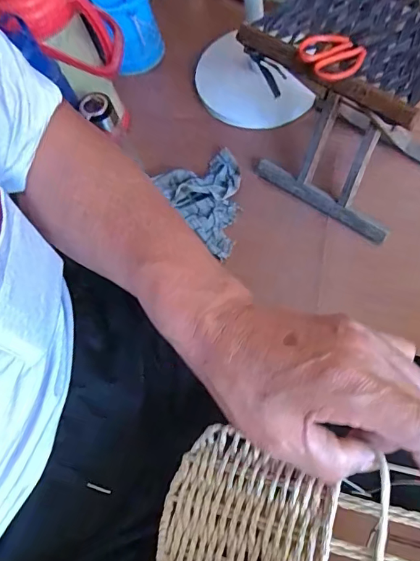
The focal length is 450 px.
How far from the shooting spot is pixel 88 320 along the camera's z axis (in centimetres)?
39.1

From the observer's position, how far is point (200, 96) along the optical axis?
45.07 inches

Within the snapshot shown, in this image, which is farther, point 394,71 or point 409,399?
point 394,71

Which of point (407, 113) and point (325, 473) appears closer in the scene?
point (325, 473)

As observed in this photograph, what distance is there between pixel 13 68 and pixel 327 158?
0.824 metres

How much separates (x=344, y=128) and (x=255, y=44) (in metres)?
0.346

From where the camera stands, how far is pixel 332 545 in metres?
0.239

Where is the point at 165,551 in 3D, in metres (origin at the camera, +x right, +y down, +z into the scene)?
(-0.027, 0.183, 0.284)

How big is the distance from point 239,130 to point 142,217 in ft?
2.734

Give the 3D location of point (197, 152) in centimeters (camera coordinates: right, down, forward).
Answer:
(-0.7, -28.1, 113.0)

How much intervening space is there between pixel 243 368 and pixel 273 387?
0.070 ft

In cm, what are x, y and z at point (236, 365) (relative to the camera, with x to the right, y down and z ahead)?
(1.8, 5.0, 24.2)

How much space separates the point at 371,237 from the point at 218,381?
72.8 centimetres

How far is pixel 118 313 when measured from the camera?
39.3 cm

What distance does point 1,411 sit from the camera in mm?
292

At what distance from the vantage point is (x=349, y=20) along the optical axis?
753mm

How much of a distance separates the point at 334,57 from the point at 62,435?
2.105ft

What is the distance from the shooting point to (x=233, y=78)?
1.107 metres

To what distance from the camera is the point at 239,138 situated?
1087mm

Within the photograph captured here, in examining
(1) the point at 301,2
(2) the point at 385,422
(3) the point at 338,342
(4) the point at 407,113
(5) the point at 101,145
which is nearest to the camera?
(2) the point at 385,422

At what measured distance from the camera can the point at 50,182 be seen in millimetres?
345

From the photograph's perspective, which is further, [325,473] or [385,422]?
[325,473]

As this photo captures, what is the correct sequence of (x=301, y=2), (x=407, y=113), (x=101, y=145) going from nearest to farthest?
(x=101, y=145)
(x=407, y=113)
(x=301, y=2)
